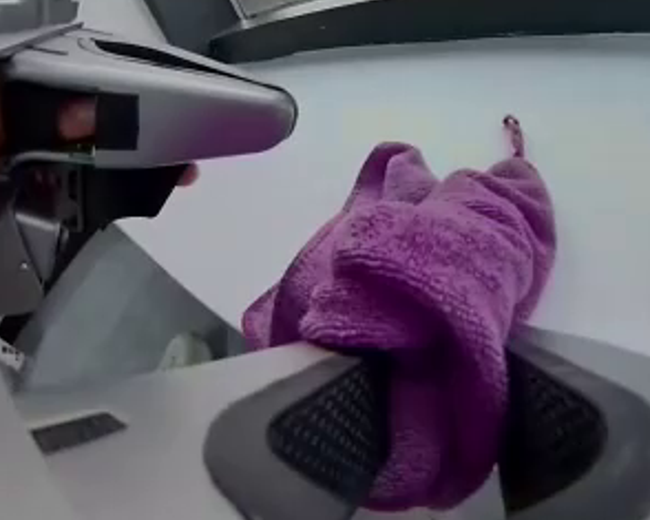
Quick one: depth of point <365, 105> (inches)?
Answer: 10.2 inches
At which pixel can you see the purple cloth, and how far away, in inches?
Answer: <407, 253>, 3.3 inches
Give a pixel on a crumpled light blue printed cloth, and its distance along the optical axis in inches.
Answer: Not in this picture
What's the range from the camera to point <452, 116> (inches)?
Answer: 7.8 inches
